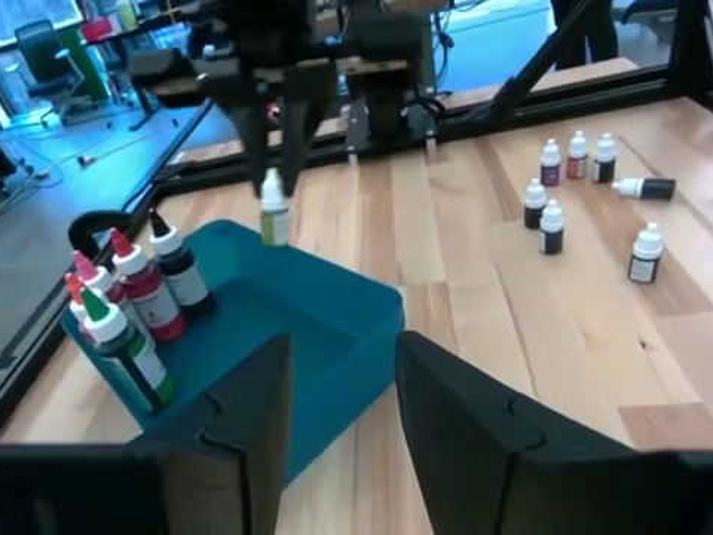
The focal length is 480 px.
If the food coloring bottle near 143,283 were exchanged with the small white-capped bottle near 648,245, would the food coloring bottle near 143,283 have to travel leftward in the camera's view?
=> no
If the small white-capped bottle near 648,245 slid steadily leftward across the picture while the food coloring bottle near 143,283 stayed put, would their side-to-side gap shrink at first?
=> yes
